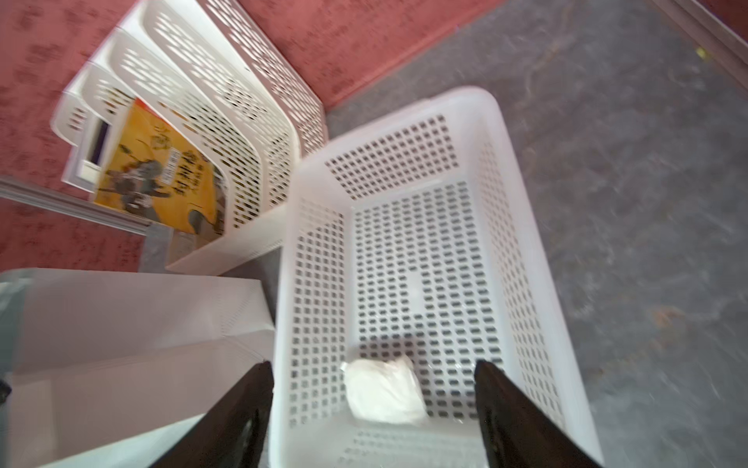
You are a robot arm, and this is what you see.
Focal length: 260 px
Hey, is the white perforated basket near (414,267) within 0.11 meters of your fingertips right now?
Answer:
no
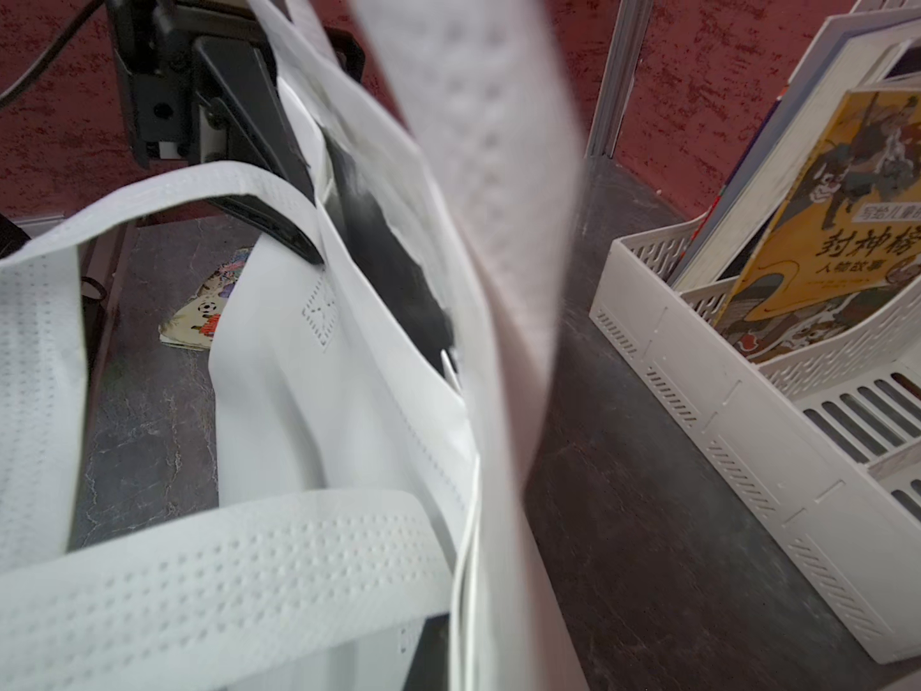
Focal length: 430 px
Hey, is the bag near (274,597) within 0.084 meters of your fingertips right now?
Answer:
yes
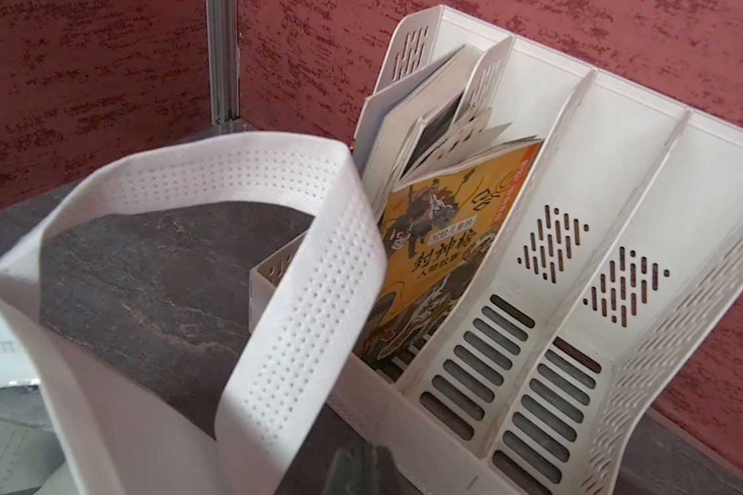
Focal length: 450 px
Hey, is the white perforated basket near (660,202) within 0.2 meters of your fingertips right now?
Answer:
no
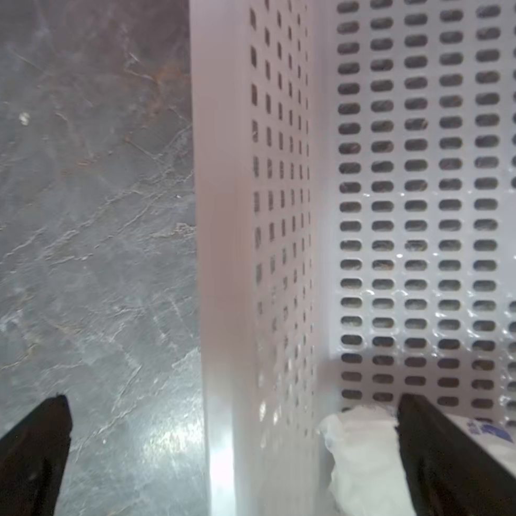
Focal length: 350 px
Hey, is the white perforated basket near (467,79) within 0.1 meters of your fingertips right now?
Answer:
no
